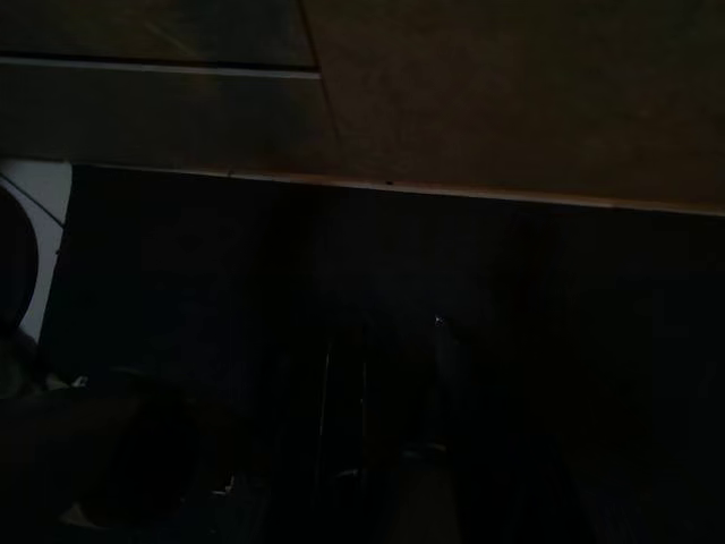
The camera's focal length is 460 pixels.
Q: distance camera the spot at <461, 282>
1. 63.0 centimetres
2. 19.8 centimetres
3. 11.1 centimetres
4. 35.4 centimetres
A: 1
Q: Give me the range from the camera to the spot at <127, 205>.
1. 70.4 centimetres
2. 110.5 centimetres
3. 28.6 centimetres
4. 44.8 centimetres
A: 1
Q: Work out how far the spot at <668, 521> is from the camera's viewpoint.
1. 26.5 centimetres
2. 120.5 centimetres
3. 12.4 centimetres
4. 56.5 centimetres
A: 4
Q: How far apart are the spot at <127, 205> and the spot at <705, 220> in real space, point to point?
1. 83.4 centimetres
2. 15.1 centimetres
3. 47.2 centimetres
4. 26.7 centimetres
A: 1
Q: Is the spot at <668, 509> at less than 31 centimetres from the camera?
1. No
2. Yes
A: 1
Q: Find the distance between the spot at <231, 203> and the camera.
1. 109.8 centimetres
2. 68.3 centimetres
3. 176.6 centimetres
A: 2
